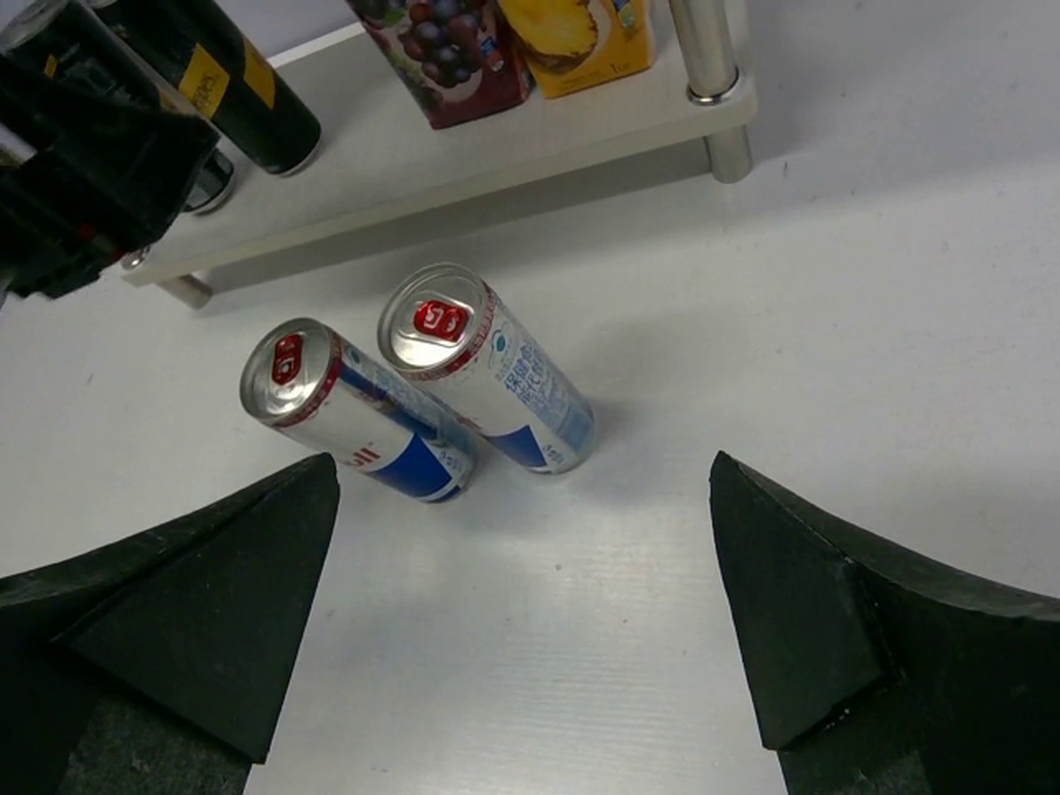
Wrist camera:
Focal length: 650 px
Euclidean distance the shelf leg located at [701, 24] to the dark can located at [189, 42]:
297 mm
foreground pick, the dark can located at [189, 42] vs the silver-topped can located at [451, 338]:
The silver-topped can
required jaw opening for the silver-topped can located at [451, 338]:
46 mm
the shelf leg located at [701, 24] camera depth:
309 mm
